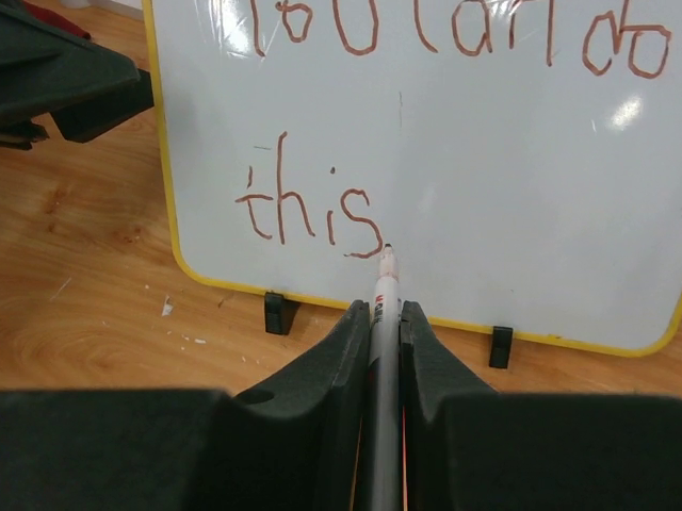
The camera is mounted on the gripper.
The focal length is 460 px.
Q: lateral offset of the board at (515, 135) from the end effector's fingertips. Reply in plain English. The lateral move that lines the hand up with the board is 7 centimetres to the right.
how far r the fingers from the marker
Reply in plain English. The gap from the gripper tips to the marker is around 7 centimetres.
